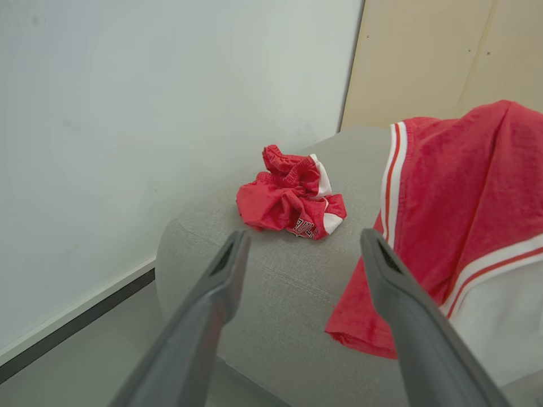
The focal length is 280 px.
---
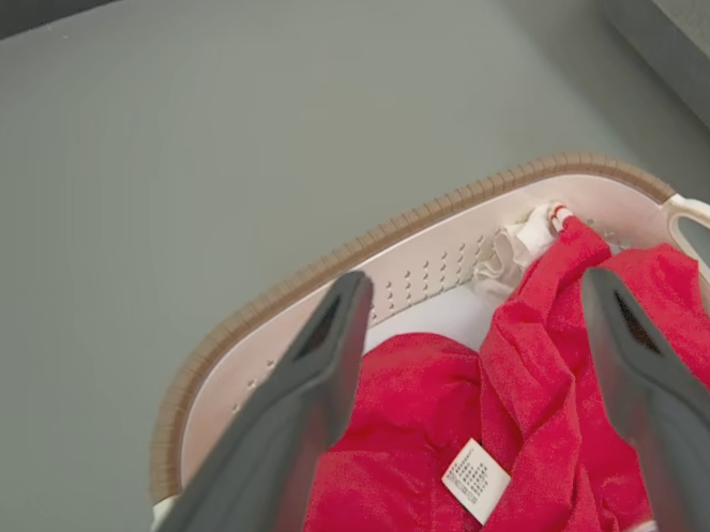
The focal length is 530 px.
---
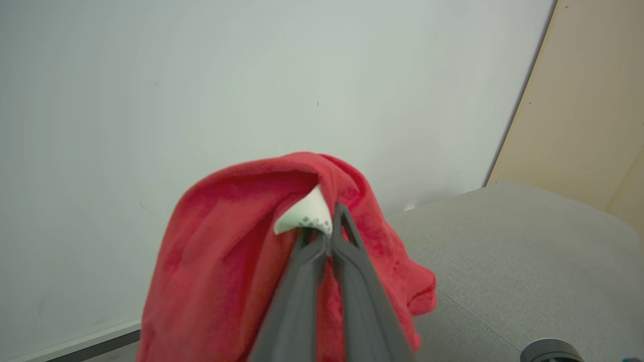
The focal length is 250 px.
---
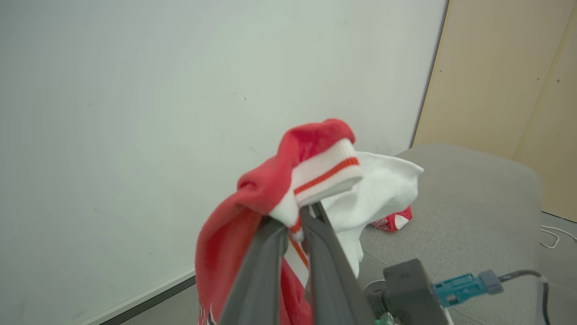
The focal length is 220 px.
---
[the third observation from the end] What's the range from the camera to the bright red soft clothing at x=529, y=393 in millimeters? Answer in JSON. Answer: {"value_mm": 239}
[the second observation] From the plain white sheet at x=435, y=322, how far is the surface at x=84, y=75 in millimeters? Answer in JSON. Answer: {"value_mm": 385}
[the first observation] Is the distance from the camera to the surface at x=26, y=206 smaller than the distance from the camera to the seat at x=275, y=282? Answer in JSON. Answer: {"value": false}
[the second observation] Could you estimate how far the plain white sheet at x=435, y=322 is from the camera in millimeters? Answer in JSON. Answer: {"value_mm": 334}
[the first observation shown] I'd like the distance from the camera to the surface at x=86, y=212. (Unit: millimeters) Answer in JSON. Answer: {"value_mm": 582}
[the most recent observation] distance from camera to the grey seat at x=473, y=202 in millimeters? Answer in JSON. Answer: {"value_mm": 592}
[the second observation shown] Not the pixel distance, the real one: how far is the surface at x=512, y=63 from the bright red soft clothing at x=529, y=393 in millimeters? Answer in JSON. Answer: {"value_mm": 357}
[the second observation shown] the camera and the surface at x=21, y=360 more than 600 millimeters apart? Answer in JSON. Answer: {"value": false}
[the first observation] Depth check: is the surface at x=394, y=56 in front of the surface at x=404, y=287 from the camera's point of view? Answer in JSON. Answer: {"value": false}
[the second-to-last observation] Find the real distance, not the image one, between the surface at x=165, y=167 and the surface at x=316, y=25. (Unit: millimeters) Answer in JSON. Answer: {"value_mm": 464}
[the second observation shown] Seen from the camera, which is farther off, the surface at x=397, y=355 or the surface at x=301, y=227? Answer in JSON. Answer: {"value": "surface at x=301, y=227"}
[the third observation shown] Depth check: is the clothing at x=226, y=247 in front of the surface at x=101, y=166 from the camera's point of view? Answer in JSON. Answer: {"value": true}
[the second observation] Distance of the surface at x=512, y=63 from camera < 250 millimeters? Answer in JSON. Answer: {"value": false}
